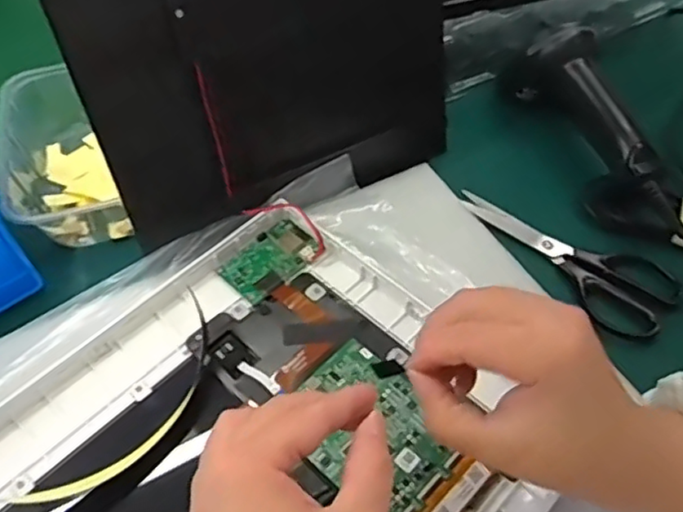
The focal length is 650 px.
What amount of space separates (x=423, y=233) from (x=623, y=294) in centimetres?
13.9

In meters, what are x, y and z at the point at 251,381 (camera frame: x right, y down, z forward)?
(-0.052, 0.073, 0.376)

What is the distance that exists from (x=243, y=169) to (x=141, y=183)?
2.55 inches

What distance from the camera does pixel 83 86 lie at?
0.353 meters

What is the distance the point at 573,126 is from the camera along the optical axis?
0.495 metres

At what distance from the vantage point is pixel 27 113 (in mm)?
504

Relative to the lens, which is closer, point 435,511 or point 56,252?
point 435,511

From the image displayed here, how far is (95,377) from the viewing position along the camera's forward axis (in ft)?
1.267

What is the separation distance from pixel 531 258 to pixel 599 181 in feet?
0.296

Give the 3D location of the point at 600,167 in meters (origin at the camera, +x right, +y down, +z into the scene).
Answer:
(0.194, -0.066, 0.480)

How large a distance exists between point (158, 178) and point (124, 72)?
0.070 m

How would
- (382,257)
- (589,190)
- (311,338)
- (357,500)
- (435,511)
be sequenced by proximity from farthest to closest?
(589,190) → (382,257) → (311,338) → (435,511) → (357,500)

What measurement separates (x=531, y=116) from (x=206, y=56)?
10.81 inches

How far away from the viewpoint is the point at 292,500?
8.27 inches

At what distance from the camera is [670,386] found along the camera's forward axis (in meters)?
0.285

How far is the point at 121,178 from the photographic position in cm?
39.4

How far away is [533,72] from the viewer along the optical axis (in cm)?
52.3

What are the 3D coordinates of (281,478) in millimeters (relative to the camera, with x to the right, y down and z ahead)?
(-20, 73, 213)

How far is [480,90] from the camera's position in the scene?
557 mm

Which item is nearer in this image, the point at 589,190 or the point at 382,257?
the point at 382,257

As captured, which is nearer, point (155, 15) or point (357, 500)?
point (357, 500)

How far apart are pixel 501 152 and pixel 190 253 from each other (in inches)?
10.64

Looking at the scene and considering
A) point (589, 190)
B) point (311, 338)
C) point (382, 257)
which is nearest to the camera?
point (311, 338)
